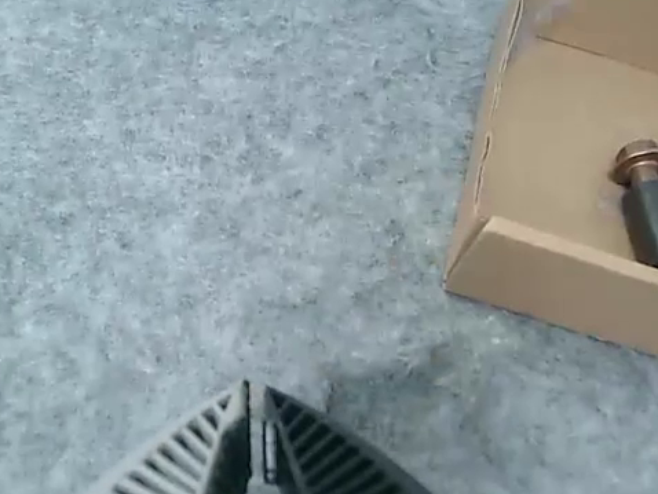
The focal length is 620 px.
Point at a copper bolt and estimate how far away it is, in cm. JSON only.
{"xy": [640, 161], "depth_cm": 22.4}
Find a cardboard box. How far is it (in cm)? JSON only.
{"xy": [613, 57], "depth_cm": 26.7}
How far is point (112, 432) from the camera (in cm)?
16.9
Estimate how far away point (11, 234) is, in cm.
19.0
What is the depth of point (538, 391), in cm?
18.6
